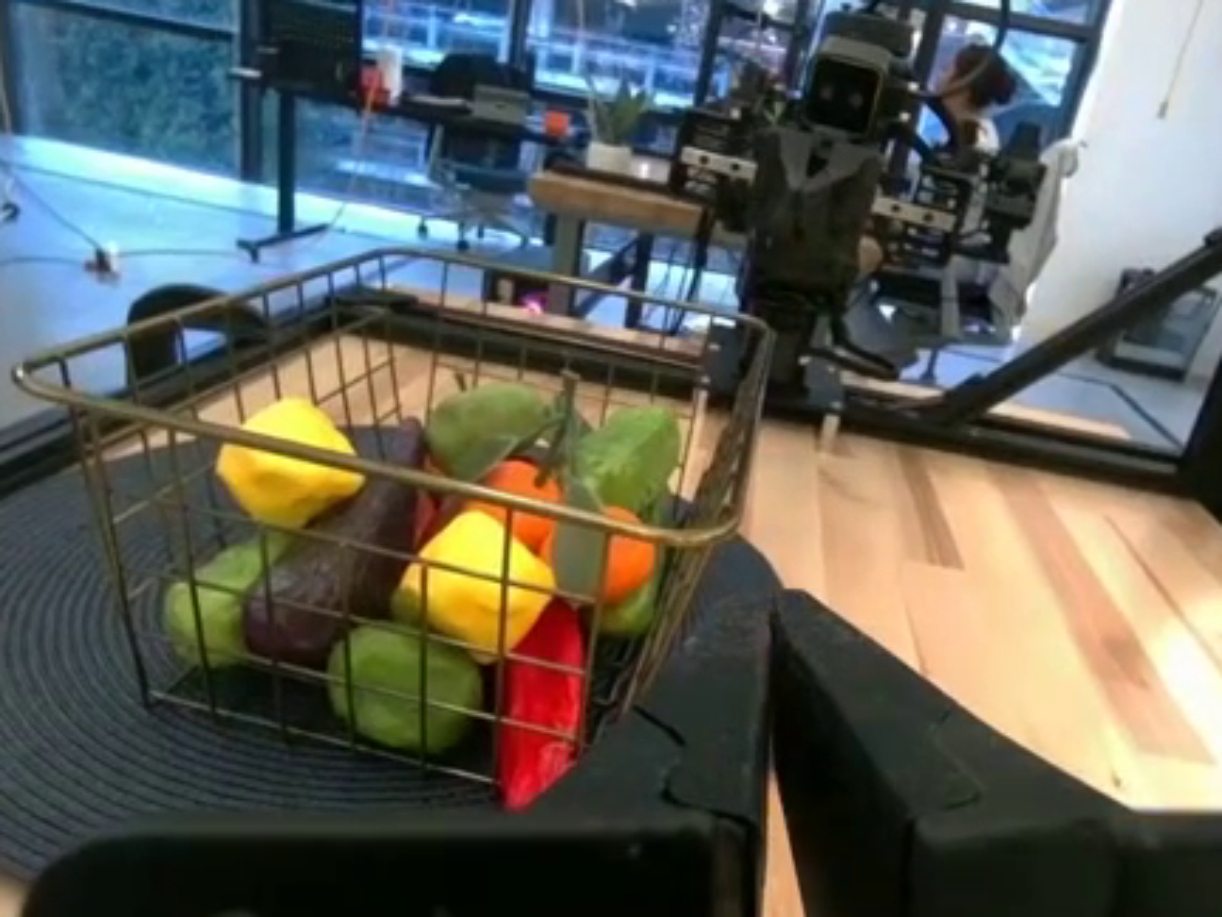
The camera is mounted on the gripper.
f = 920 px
1. Taking horizontal pixel position as a number rising toward the right, does the red pepper near 541,691 score lower than the eggplant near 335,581?
no
2. Would the right arm have the shorter reach to the basket near 371,335, if arms stood at the photo's left and right edges?
no
3. Horizontally speaking, is the eggplant between the red pepper near 541,691 and the left edge of the image?
yes
4. Scanning this image right to left, as in Arabic, would you reach the produce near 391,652 before or after the centre?
after
